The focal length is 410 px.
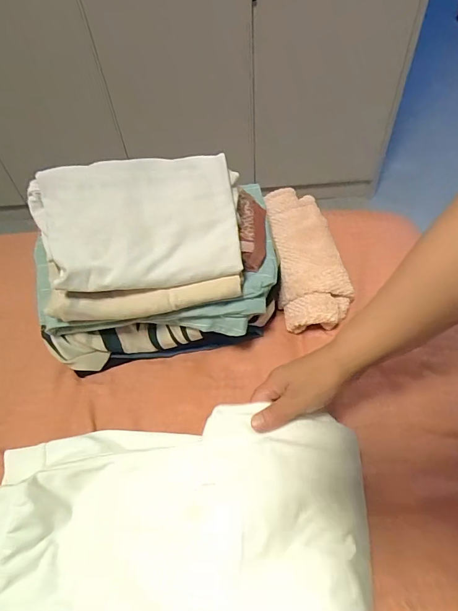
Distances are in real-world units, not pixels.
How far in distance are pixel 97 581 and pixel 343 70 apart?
1.175 m

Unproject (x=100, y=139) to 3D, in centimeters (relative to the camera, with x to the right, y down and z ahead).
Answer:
(-42.1, -54.3, 133.8)

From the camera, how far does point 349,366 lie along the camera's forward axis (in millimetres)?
387

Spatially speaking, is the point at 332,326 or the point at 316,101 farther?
the point at 316,101

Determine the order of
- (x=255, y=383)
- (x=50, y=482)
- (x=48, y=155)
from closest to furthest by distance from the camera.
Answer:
(x=50, y=482) → (x=255, y=383) → (x=48, y=155)

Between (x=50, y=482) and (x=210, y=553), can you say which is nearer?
(x=210, y=553)

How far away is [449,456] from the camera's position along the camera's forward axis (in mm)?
489

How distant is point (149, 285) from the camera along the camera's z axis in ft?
1.565

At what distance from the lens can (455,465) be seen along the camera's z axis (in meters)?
0.483

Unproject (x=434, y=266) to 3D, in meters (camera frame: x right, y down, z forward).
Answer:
(0.168, -0.032, 0.333)

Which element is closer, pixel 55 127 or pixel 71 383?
pixel 71 383

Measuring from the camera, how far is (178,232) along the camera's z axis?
48.9cm

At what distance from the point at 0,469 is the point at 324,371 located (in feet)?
1.372

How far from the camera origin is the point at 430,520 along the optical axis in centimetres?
44.9

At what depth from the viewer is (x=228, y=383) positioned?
570mm

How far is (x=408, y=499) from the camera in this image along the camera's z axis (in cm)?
46.3

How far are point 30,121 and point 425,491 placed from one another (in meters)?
1.350

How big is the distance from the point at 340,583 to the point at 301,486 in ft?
0.270

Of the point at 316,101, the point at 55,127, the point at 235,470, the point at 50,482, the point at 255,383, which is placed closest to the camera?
the point at 235,470

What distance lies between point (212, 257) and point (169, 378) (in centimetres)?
19.5

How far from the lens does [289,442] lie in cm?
42.2

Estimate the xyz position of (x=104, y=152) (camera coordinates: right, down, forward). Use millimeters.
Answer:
(-419, -517, 1378)

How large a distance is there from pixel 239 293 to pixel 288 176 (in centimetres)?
108.9
